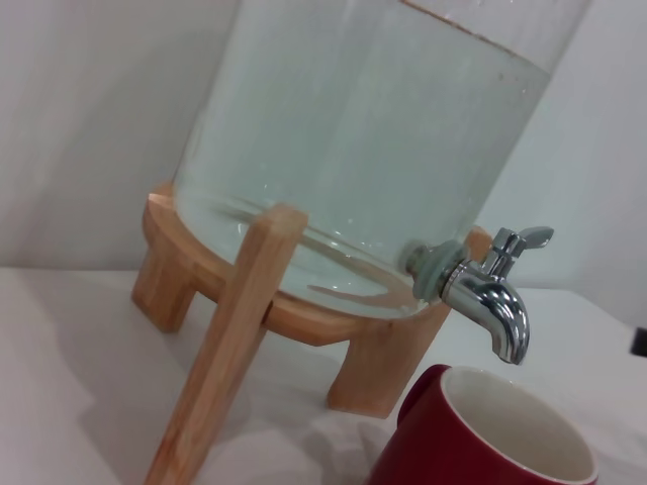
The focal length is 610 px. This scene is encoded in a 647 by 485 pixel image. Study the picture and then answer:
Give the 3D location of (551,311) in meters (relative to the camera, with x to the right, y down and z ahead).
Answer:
(0.284, 0.081, 0.753)

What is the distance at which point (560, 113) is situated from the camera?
2.082 feet

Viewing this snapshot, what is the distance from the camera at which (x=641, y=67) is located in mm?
662

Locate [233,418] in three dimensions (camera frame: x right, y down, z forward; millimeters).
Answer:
(-46, 95, 336)

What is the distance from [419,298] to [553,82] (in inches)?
16.13

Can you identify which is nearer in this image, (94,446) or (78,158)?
(94,446)

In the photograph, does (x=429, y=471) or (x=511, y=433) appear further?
(x=511, y=433)

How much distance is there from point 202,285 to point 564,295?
2.332 feet

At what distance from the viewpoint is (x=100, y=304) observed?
15.07 inches

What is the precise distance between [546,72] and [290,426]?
227 millimetres

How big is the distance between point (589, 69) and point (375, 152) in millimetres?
454

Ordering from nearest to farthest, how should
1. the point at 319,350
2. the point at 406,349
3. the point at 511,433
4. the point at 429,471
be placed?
the point at 429,471
the point at 511,433
the point at 406,349
the point at 319,350

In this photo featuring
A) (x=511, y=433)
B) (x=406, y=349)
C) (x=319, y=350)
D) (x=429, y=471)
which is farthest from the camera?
(x=319, y=350)

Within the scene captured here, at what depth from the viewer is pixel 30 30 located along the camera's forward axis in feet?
1.075

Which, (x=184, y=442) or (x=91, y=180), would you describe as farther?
(x=91, y=180)

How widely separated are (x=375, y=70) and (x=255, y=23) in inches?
2.17

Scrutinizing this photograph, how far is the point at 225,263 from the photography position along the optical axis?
0.259 m

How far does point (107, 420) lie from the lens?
29.9 centimetres

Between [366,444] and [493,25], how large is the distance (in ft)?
0.791

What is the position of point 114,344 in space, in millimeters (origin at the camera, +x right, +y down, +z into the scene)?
(-115, 56, 353)

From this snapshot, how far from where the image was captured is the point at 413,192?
0.888 ft

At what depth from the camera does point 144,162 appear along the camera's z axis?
0.401 meters

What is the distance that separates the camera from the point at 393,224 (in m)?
0.278
